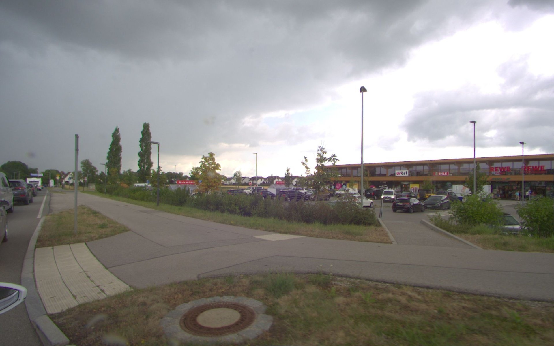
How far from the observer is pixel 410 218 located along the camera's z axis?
23092 mm

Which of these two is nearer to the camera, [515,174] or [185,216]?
[185,216]

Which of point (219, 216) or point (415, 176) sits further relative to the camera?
point (415, 176)

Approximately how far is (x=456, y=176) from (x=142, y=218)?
201 ft

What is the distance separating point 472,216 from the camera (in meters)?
11.6

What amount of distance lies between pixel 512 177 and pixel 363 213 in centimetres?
5485

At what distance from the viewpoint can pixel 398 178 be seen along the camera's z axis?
216 feet

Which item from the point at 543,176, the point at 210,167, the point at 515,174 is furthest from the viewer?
the point at 515,174

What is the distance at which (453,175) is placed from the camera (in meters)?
64.8

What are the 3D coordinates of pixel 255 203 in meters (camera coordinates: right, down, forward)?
(-1.37, 1.56, 17.78)

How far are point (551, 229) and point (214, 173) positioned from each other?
69.7 feet

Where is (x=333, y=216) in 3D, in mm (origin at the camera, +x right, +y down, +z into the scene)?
(2345, 1523, 11728)

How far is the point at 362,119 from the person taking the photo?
56.8ft

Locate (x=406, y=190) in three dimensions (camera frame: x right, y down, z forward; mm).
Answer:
(33205, 2975, 72621)

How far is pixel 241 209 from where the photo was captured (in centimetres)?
1705

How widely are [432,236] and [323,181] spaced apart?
688cm

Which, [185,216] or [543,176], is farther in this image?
[543,176]

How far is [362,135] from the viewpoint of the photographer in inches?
684

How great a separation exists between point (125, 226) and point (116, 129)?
7327 centimetres

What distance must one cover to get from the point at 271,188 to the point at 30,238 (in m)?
44.3

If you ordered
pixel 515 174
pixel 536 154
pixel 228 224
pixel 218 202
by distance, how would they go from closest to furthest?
1. pixel 228 224
2. pixel 218 202
3. pixel 536 154
4. pixel 515 174

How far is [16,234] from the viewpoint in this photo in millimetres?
8072

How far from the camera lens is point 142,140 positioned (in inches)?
2983
